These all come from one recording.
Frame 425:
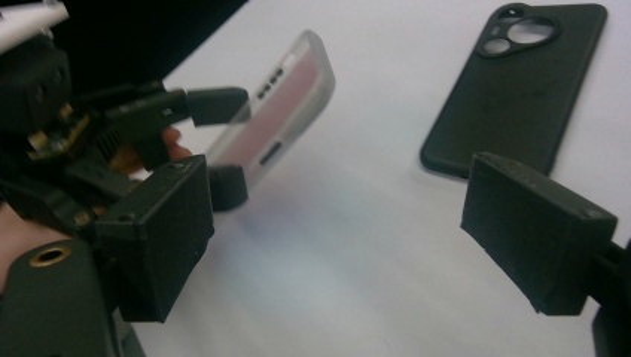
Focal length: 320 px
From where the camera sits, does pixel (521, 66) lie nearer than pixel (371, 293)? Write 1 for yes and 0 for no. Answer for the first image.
0

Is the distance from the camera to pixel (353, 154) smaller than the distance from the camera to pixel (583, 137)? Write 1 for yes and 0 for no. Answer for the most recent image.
0

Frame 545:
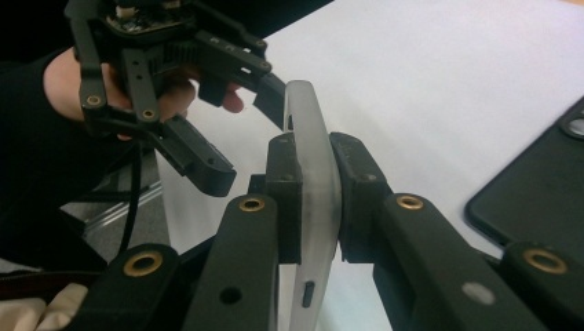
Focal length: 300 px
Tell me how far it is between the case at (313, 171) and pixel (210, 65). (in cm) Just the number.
13.7

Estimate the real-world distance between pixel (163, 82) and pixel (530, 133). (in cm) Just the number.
28.8

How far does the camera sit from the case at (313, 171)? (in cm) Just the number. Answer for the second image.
7.9

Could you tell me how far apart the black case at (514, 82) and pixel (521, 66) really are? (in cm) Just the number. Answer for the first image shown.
1.6

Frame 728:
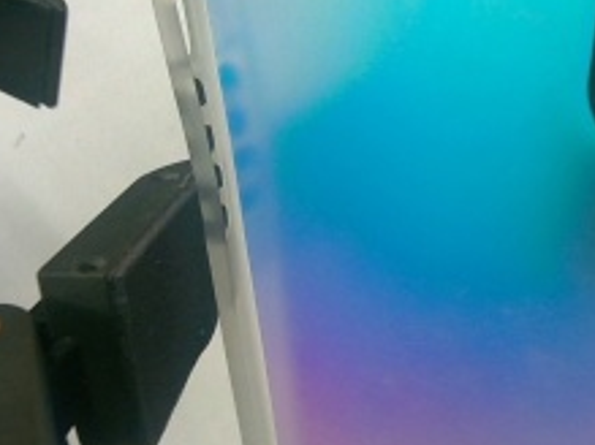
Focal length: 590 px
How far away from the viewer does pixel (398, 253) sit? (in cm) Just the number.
7.0

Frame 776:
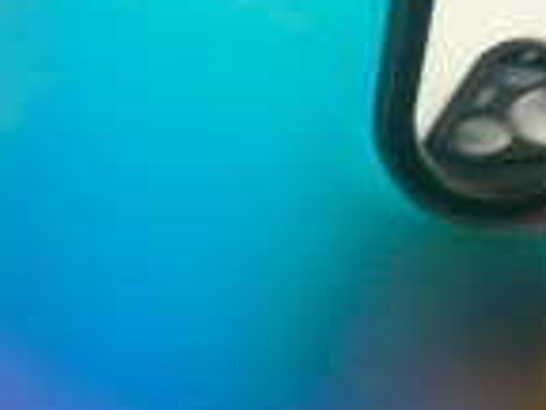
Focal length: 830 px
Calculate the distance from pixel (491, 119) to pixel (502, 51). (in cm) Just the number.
3.4

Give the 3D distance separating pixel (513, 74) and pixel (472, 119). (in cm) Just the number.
2.9

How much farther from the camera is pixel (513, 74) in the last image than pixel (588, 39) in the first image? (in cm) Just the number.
9.8

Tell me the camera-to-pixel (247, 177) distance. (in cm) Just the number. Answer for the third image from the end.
31.7

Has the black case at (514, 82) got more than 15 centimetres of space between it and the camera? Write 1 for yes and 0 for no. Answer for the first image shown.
1

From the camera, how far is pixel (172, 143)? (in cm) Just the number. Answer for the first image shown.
21.7

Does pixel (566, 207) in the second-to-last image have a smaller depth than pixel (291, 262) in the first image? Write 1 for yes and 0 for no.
1

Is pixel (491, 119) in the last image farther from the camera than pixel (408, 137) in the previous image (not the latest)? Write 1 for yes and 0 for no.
1

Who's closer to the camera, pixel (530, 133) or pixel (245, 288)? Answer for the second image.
pixel (245, 288)

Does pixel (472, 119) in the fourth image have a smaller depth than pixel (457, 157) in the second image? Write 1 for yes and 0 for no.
0

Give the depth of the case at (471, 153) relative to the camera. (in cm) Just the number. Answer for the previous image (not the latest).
6.2

